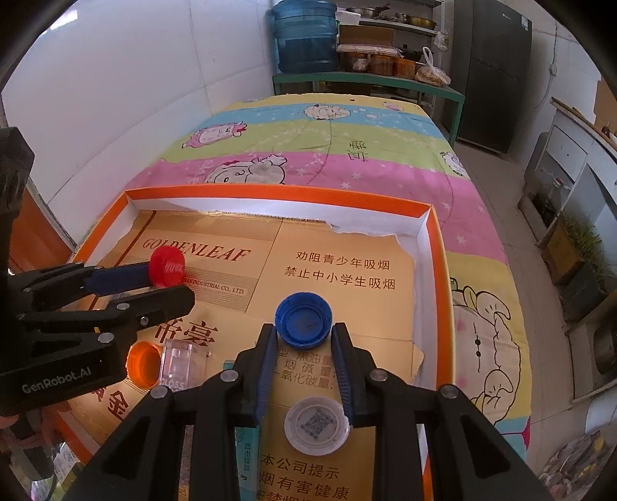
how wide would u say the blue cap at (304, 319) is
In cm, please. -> Roughly 3.1 cm.
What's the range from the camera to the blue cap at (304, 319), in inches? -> It's roughly 5.0 in from the lens.
